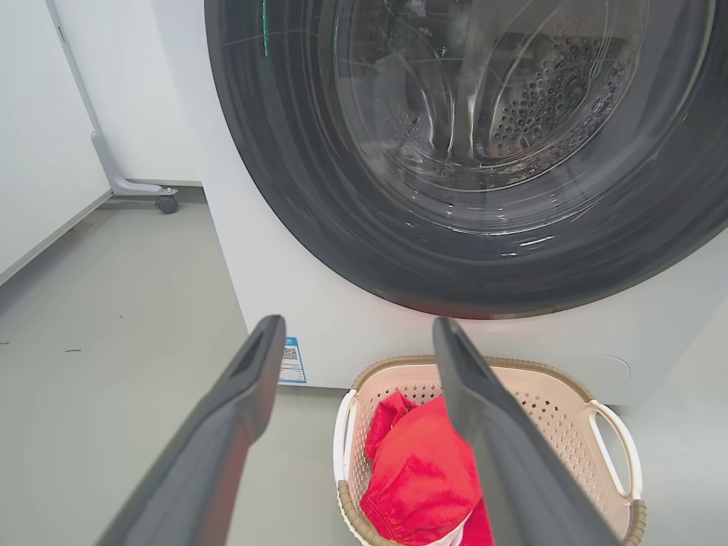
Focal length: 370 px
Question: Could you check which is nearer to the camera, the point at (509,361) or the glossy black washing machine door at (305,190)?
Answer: The glossy black washing machine door at (305,190) is nearer.

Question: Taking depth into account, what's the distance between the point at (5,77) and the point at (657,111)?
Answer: approx 109.0 cm

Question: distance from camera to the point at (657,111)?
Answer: Depth: 32.3 cm.

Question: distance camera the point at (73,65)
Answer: 89.0 cm from the camera.

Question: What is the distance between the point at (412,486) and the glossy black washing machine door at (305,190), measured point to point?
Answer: My estimate is 31.1 cm.

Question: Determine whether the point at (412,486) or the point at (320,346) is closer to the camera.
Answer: It looks like the point at (412,486) is nearer.

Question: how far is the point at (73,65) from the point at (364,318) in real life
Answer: roughly 99.5 cm

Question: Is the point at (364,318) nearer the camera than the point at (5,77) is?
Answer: yes

